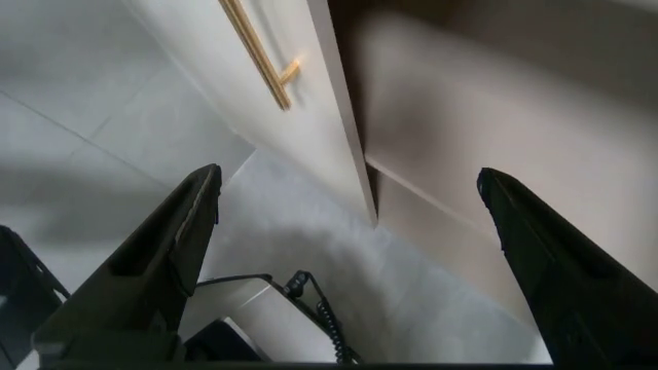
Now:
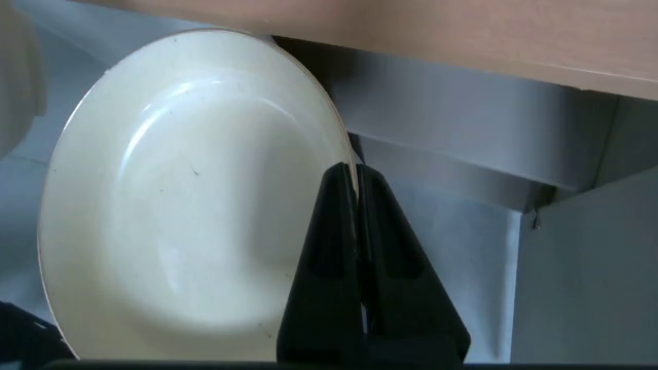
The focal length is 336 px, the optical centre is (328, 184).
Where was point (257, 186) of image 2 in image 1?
out of view
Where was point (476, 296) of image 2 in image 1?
out of view
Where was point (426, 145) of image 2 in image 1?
[482, 214]
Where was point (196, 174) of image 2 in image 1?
out of view
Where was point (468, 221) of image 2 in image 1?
[482, 329]
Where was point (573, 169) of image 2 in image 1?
out of view
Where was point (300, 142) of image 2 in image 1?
out of view
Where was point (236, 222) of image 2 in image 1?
out of view
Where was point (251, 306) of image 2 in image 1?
out of view
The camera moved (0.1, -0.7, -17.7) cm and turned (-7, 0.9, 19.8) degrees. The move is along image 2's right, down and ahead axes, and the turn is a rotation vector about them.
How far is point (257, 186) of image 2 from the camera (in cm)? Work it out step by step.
Match in image 1: out of view, so can't triangulate
Estimated depth ≈ 15.9 cm
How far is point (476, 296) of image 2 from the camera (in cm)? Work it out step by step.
Match in image 1: out of view, so can't triangulate
Estimated depth ≈ 85.2 cm
